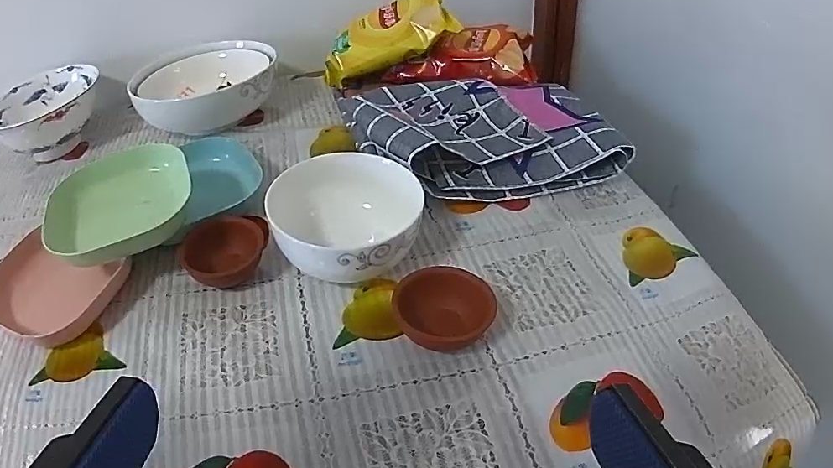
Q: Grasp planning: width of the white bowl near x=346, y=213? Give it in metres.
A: 0.118 metres
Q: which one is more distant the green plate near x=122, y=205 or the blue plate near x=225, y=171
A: the blue plate
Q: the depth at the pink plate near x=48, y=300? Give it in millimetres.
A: 390 millimetres
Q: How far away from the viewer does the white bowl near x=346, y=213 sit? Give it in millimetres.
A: 439 millimetres
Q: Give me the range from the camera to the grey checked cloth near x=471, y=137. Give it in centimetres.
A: 51.3 centimetres
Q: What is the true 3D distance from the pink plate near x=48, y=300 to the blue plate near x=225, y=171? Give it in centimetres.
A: 22.7 centimetres
